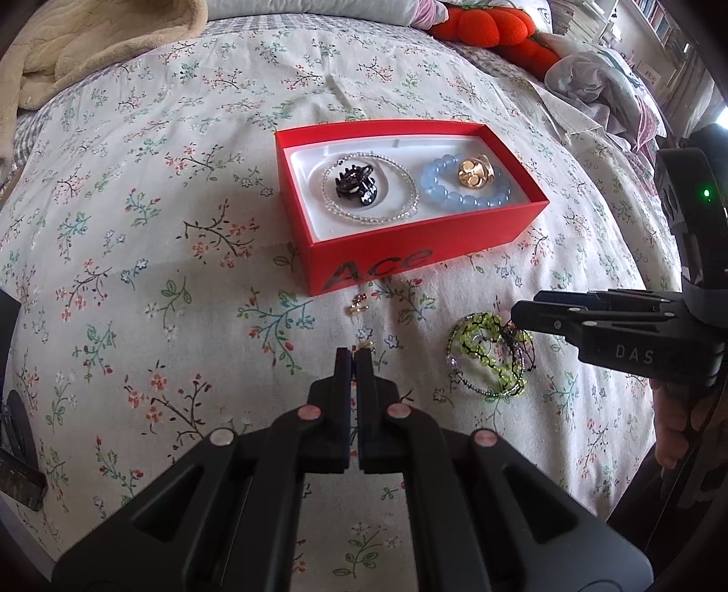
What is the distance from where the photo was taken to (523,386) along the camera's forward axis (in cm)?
15.2

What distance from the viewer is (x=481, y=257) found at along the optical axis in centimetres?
19.7

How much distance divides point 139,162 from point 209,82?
0.625 feet

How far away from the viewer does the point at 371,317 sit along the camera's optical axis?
0.571ft

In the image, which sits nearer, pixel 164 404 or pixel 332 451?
pixel 332 451

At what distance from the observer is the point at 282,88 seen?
0.294 m

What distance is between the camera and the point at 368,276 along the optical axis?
0.173 m

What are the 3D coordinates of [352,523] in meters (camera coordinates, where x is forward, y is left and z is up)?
(0.111, 0.000, -0.127)

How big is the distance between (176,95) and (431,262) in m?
0.399

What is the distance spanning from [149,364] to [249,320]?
71mm

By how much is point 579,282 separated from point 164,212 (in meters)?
0.379

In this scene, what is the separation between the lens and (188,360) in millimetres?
139

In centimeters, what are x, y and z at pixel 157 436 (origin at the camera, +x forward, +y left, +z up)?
(11.3, 11.0, -8.5)

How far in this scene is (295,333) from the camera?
15.8 centimetres

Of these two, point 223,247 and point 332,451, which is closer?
point 332,451

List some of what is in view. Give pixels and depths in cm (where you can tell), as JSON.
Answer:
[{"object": "beige blanket", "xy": [68, 46]}, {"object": "orange plush", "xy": [495, 27]}, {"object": "clear bead bracelet", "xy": [401, 181]}, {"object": "small gold earring", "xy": [365, 345]}, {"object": "blue bead bracelet", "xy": [460, 200]}, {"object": "red box", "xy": [427, 232], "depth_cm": 14.4}]

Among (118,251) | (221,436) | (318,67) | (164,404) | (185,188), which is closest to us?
(221,436)

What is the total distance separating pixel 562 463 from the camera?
0.125 m
